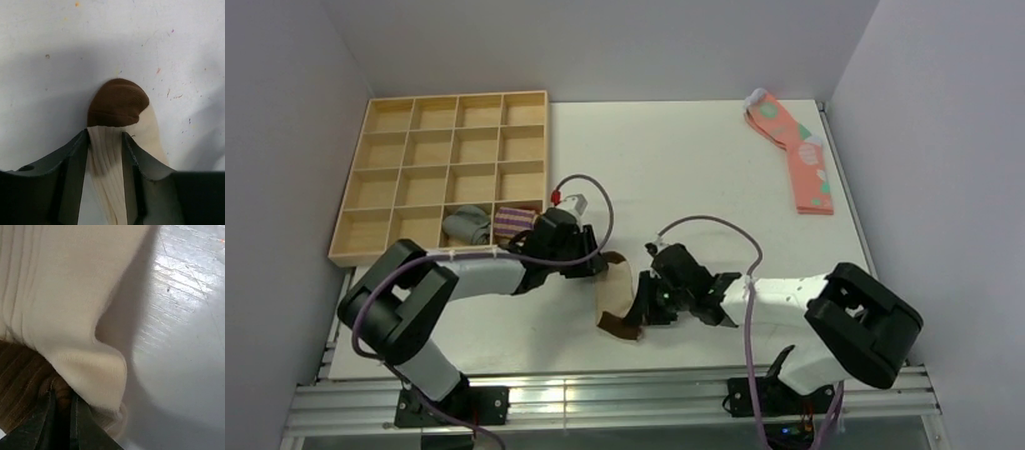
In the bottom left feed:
Q1. What's the distance to the cream fabric at pixel (63, 254) from the camera position in m?
A1. It's 0.120m away.

Q2. Give me the range from the camera to the surface at (139, 346). [m]
A2. Somewhere near 0.127m.

Q3. Guess how far the surface at (133, 358) is from the lens. [m]
A3. Close to 0.130m.

Q4. What's the depth to the surface at (131, 320) in m?
A4. It's roughly 0.125m from the lens.

